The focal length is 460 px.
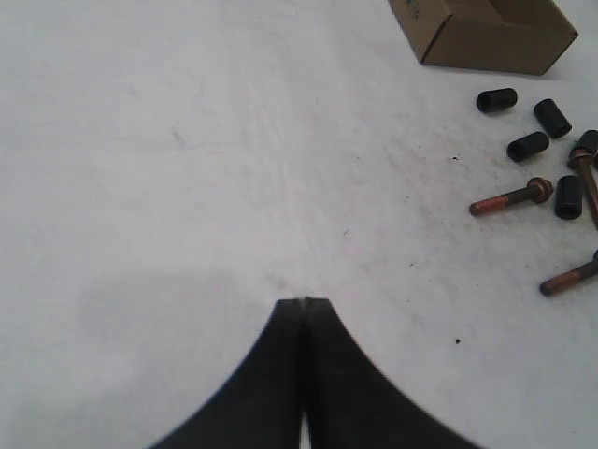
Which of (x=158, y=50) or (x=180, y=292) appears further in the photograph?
(x=158, y=50)

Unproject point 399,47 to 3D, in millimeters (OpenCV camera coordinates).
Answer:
(95, -149, 440)

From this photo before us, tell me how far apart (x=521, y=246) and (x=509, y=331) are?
2.84 inches

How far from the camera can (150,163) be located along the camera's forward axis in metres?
0.289

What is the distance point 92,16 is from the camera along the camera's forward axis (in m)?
0.352

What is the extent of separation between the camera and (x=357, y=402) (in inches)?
2.83

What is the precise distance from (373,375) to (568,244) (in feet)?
1.068

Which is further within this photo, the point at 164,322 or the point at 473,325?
the point at 473,325

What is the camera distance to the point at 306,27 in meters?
0.418

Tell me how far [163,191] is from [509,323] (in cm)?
23.0

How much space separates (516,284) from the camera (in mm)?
311

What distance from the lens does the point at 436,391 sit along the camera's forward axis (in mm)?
254

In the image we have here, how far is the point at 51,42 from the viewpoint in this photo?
325mm

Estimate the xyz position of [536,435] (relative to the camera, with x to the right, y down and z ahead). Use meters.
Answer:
(0.130, 0.126, 0.255)

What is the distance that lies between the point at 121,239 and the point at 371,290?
5.79 inches

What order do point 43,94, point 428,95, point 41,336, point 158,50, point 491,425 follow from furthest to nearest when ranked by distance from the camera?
1. point 428,95
2. point 158,50
3. point 43,94
4. point 491,425
5. point 41,336

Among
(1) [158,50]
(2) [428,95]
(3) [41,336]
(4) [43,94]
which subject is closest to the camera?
(3) [41,336]

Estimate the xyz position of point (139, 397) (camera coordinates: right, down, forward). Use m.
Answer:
(-0.073, 0.088, 0.214)

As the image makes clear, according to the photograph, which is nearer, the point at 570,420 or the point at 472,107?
the point at 570,420

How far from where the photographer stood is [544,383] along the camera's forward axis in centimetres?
27.4

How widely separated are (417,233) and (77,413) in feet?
0.724

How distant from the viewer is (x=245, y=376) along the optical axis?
8.1 cm

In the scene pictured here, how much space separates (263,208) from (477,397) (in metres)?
0.164
